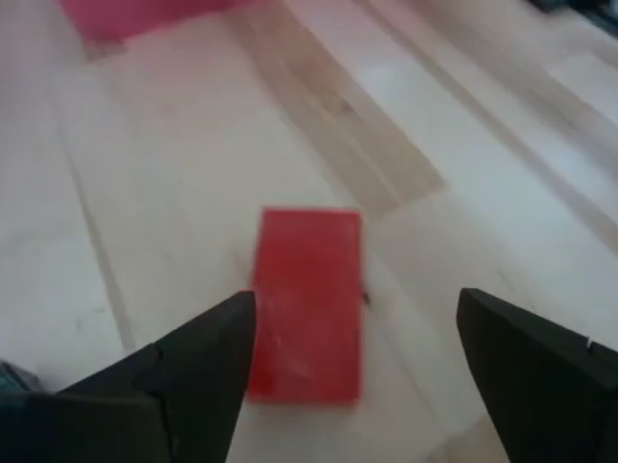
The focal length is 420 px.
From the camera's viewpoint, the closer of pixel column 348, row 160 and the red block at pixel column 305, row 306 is the red block at pixel column 305, row 306.
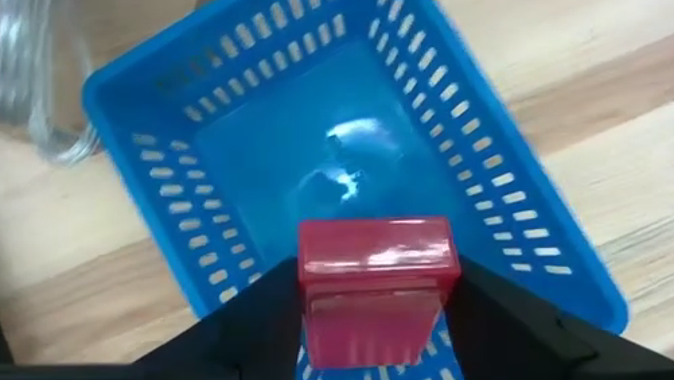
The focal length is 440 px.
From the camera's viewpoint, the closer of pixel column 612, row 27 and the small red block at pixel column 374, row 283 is the small red block at pixel column 374, row 283.
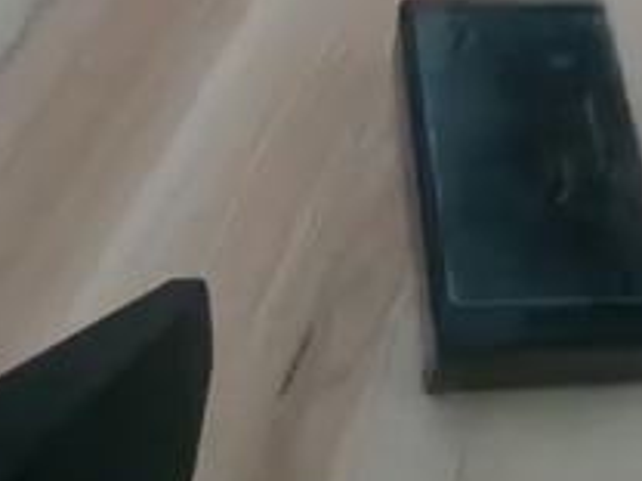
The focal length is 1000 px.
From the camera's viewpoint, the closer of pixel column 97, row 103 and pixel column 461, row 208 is pixel column 461, row 208.
